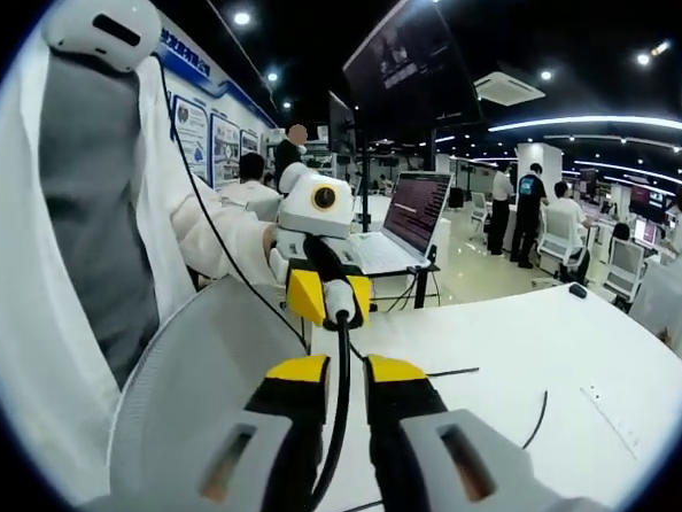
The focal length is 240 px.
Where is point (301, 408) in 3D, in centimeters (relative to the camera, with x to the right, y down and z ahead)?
(-1.3, 4.8, 6.5)

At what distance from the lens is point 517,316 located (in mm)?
582

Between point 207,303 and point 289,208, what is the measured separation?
7.08 inches

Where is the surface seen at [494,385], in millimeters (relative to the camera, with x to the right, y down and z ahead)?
(307, 266, 367)

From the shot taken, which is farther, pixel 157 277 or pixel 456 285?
pixel 456 285

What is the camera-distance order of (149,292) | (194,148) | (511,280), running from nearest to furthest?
(149,292), (194,148), (511,280)

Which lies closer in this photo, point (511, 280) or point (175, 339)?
point (175, 339)

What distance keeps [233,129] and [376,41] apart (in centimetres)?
282.1

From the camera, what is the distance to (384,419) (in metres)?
0.063

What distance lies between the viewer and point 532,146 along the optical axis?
4.098m

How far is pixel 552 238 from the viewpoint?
6.235 ft

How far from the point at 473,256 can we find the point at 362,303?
366.0 cm

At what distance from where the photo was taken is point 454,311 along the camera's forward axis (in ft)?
2.124

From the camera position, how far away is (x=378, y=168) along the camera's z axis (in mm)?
4584

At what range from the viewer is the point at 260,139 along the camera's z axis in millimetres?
3748

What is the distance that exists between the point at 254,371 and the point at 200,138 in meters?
2.406

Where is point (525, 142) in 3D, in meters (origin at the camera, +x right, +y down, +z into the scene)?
(4.539, -2.778, 4.199)

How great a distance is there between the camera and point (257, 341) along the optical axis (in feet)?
1.179

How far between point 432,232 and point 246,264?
45.9 centimetres

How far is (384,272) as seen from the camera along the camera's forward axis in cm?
58.6

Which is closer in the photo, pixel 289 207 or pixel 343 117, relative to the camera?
pixel 289 207

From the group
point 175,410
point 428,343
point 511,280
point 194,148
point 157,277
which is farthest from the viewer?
point 511,280

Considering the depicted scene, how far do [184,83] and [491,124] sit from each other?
545.4 centimetres
